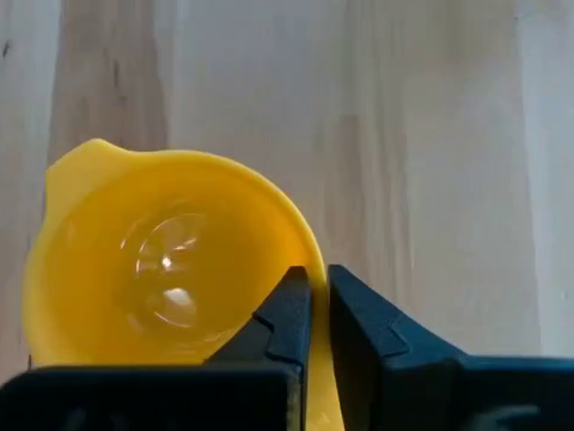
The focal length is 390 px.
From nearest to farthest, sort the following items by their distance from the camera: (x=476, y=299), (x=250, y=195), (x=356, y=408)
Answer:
(x=356, y=408) < (x=250, y=195) < (x=476, y=299)

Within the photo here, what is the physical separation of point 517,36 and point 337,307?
0.140 m

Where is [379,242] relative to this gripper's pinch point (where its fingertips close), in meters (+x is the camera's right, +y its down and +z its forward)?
(0.024, -0.010, 0.030)

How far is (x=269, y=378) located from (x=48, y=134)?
0.469 feet

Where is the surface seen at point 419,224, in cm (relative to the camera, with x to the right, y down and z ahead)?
(4.8, 0.3, 14.1)

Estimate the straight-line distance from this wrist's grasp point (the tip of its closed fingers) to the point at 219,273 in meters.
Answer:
0.036

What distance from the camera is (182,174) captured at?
11.1cm

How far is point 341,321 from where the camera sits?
3.12 inches

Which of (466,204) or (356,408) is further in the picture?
(466,204)

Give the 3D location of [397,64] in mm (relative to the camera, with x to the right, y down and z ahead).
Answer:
(43, -58, 149)

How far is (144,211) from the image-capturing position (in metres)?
0.119

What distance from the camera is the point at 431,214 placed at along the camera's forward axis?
0.142 m

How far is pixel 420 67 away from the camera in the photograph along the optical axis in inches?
5.88

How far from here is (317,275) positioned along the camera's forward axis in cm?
9.8

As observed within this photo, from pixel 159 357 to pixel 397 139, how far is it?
0.369 feet

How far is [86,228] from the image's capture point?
0.109 meters

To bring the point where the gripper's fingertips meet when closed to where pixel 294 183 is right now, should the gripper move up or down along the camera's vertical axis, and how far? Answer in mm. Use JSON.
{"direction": "up", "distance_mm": 31}

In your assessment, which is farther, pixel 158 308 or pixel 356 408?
pixel 158 308

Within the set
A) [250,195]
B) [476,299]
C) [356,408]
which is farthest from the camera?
[476,299]

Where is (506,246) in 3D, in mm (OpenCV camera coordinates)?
(80, 11, 141)

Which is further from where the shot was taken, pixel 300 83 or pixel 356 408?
pixel 300 83

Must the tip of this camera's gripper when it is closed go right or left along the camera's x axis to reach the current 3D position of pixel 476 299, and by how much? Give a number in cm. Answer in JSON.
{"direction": "right", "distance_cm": 5.9}

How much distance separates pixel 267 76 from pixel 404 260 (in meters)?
0.085

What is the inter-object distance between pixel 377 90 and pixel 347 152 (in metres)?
0.027

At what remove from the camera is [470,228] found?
0.142m

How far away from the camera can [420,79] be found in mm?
149

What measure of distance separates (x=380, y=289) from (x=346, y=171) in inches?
1.73
